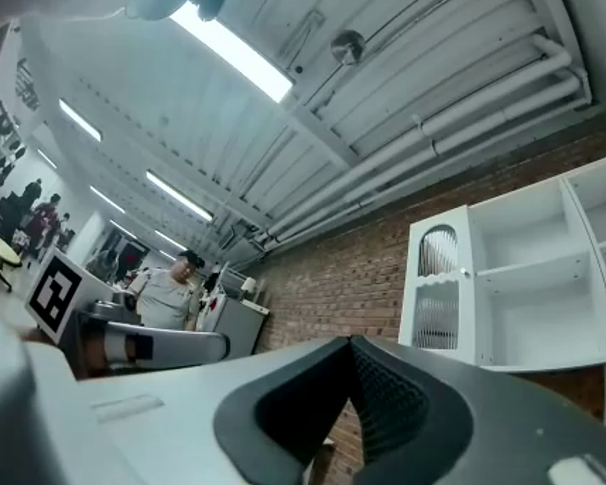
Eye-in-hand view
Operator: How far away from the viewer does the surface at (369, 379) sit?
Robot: About 8 cm
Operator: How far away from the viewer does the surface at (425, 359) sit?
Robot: About 7 cm
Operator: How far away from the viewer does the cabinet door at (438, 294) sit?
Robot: About 75 cm
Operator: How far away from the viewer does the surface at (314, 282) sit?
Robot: About 215 cm
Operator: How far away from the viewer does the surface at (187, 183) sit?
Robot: About 308 cm
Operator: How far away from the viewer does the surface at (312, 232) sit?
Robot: About 272 cm
